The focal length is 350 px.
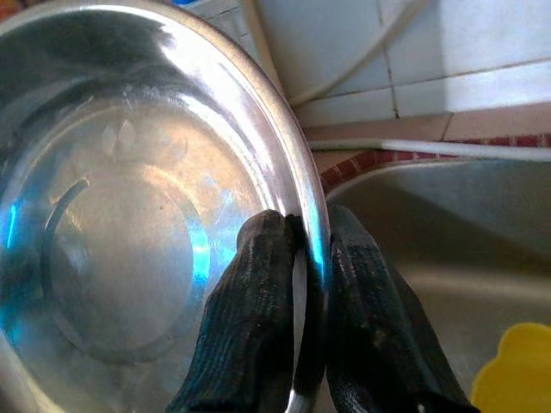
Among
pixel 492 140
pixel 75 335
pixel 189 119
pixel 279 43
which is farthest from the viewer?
pixel 279 43

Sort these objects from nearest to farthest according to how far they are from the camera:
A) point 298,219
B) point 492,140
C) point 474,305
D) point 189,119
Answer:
point 298,219, point 189,119, point 492,140, point 474,305

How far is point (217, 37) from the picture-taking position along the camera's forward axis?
0.292 ft

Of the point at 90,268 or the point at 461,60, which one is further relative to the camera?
the point at 461,60

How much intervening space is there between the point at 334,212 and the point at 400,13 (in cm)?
31.9

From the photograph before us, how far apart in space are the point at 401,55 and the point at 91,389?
1.209 feet

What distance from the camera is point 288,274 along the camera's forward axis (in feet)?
0.223

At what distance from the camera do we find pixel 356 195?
13.16 inches

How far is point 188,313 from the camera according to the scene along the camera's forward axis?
0.122 meters

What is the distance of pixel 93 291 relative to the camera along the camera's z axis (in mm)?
138

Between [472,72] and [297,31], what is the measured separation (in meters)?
0.190

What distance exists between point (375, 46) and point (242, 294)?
0.352 metres

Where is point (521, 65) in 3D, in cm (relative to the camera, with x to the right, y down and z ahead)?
(22.1, -12.3, 30.1)

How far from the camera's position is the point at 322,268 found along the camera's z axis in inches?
2.98

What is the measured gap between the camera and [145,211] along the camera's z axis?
130 mm

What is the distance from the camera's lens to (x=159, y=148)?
12.9 cm

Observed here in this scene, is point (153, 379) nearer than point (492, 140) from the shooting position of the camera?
Yes

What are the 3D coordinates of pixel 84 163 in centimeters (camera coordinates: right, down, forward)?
(-7.7, -1.6, 14.0)

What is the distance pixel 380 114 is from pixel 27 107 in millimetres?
344

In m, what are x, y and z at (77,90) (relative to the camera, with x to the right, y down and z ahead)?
(-0.076, -0.044, 0.133)

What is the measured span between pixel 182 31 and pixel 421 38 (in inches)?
12.26

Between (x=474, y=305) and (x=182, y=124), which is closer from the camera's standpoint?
(x=182, y=124)

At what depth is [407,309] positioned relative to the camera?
6.1 cm
